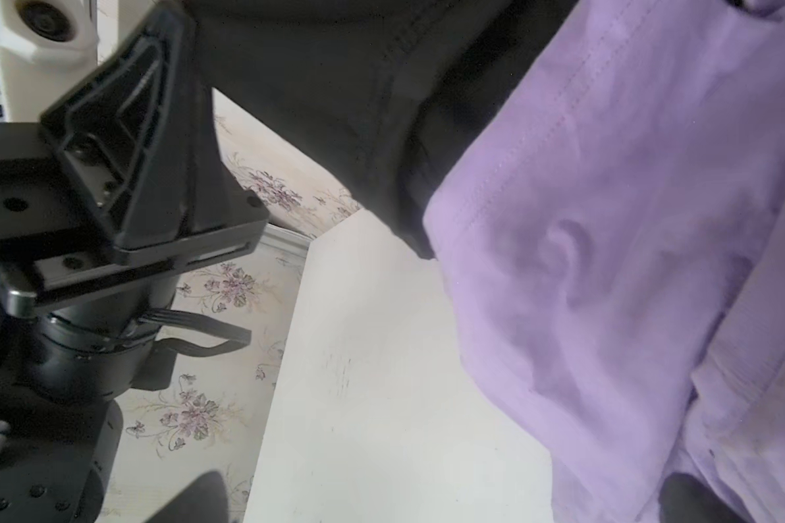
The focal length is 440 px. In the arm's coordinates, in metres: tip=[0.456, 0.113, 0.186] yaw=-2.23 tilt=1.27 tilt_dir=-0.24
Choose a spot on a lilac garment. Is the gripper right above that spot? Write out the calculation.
Lilac garment: pixel (679, 348)
Where the gripper would land: (775, 522)
Offset right in the image ≈ 0.021 m (as if seen from straight overhead; perspective puts the point's pixel left of the landing spot)
Offset up in the image ≈ 0.044 m
Image right, in the arm's axes = (cos(yaw), sin(yaw)) = (cos(-2.23), sin(-2.23)) = (-0.612, -0.790)
Image up, in the arm's axes = (-sin(yaw), cos(yaw)) = (0.790, -0.612)
Move = offset right * image right + offset up * image up = 0.021 * (-0.612, -0.790) + 0.044 * (0.790, -0.612) = (0.022, -0.044) m
Goal = tip + move = (0.456, 0.113) + (0.022, -0.044) = (0.478, 0.069) m
Length of the move = sqrt(0.022^2 + (-0.044)^2) = 0.049 m
Lined up (within 0.02 m)? 0.049 >= 0.02, so no
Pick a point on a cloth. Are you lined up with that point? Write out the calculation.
Cloth: pixel (386, 12)
Where the gripper would land: (775, 522)
Offset right in the image ≈ 0.007 m (as if seen from straight overhead; perspective puts the point's pixel left of the landing spot)
Offset up in the image ≈ 0.135 m
Image right, in the arm's axes = (cos(yaw), sin(yaw)) = (cos(-2.23), sin(-2.23)) = (-0.612, -0.790)
Image up, in the arm's axes = (-sin(yaw), cos(yaw)) = (0.790, -0.612)
Move = offset right * image right + offset up * image up = 0.007 * (-0.612, -0.790) + 0.135 * (0.790, -0.612) = (0.102, -0.088) m
Goal = tip + move = (0.456, 0.113) + (0.102, -0.088) = (0.558, 0.025) m
Length of the move = sqrt(0.102^2 + (-0.088)^2) = 0.135 m
Lined up (within 0.02 m)? 0.135 >= 0.02, so no
